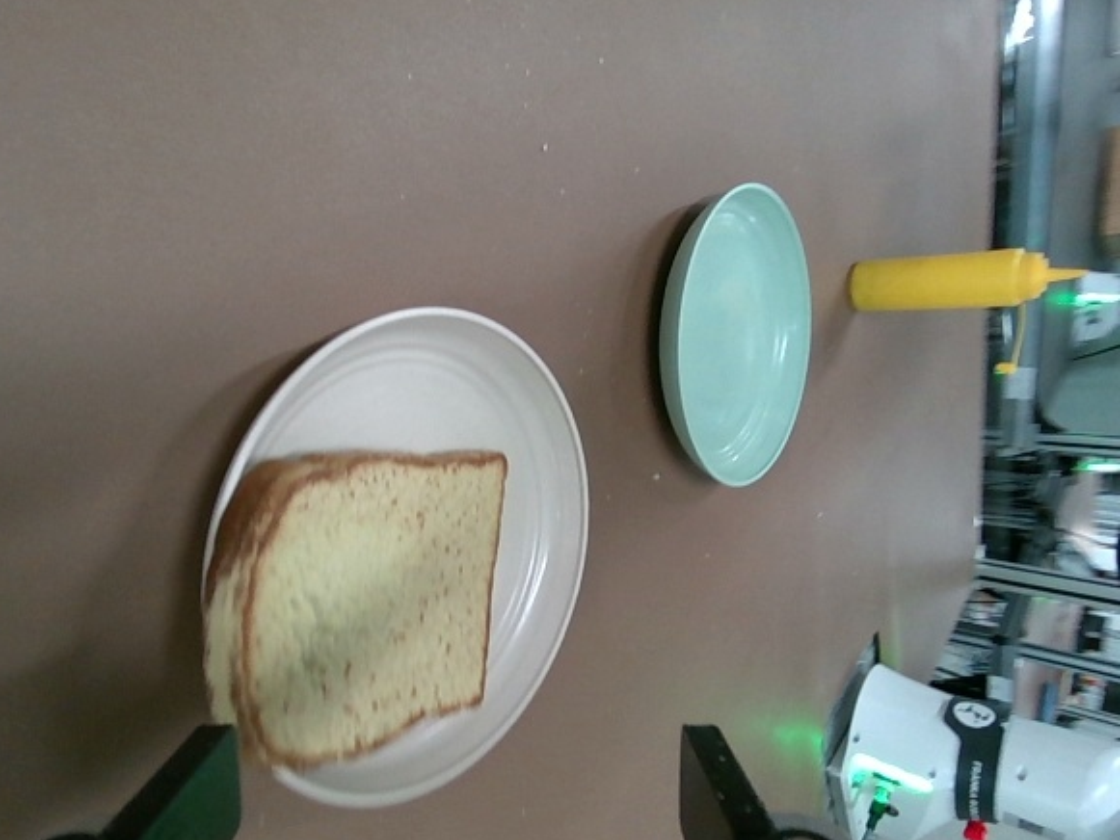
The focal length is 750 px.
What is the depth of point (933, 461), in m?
1.078
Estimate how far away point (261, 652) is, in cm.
23.5
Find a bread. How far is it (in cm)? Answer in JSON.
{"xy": [351, 573], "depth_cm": 26.7}
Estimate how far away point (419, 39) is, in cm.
30.6
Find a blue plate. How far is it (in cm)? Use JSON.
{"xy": [737, 309], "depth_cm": 53.0}
